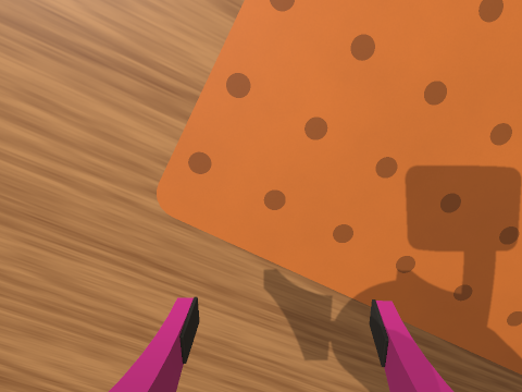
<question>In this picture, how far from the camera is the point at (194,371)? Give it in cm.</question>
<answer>22.5 centimetres</answer>
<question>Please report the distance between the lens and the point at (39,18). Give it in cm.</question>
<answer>16.0 centimetres</answer>
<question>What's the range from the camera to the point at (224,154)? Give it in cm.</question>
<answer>17.9 centimetres</answer>
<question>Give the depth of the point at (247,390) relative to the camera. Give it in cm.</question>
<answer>23.0 centimetres</answer>
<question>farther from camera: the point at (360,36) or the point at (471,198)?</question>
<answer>the point at (471,198)</answer>
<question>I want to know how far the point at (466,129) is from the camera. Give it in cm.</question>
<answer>17.5 centimetres</answer>
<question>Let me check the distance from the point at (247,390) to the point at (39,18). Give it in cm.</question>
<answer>21.3 centimetres</answer>
